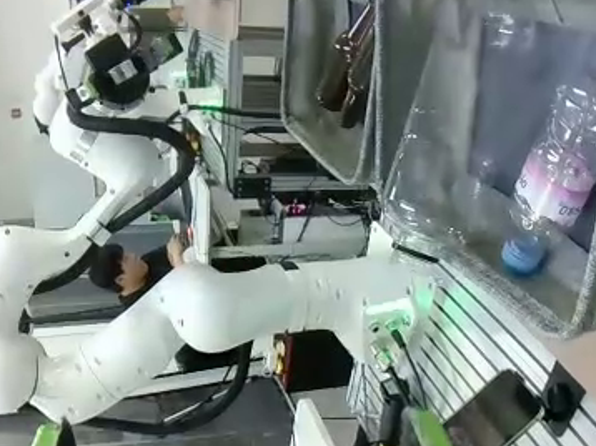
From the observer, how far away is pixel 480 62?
528mm

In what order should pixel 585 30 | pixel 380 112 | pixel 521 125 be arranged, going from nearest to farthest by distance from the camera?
pixel 585 30
pixel 521 125
pixel 380 112

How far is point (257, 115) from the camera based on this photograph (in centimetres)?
214.5

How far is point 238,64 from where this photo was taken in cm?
213.7

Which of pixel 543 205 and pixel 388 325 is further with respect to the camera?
pixel 388 325

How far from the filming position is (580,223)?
43.1 cm

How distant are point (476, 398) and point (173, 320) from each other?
1.462ft

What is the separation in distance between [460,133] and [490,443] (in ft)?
1.06

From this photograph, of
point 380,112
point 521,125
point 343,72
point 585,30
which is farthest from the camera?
point 343,72

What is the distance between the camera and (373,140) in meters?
0.62

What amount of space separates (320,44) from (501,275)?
19.90 inches

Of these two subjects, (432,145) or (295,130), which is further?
(295,130)

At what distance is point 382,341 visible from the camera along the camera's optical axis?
948 millimetres

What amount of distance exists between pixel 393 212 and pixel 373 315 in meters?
0.41

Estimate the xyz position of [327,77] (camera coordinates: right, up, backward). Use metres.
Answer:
(0.043, 0.202, -0.819)

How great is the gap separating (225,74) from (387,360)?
151.2cm

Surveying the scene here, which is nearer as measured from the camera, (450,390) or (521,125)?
(521,125)

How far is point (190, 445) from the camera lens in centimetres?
335.7

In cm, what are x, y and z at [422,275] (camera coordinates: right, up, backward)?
(19.6, -8.0, -93.1)

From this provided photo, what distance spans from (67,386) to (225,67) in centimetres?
160.4

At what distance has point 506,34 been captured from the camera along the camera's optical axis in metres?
0.49

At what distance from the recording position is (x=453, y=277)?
861 mm

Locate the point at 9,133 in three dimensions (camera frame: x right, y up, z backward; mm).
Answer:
(-2776, 913, -5331)
